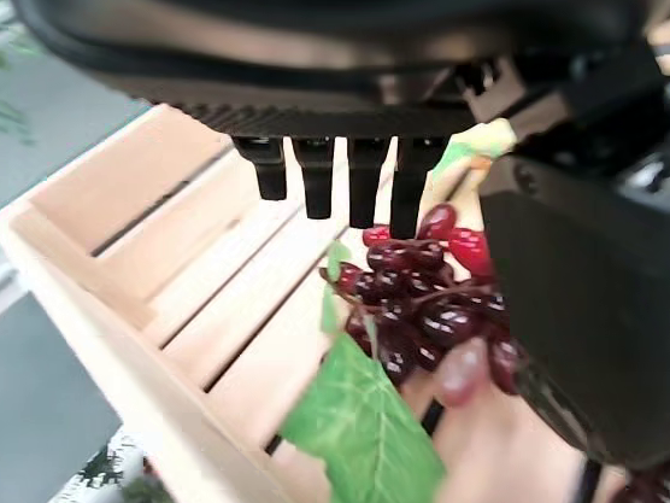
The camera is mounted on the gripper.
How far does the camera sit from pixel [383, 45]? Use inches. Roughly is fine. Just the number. 2
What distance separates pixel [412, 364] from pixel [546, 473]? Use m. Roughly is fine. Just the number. 0.07
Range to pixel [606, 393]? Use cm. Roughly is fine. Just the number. 7
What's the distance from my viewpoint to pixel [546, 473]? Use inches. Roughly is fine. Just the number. 6
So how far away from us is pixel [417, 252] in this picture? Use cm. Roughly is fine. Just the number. 20
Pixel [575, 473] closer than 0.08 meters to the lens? No.
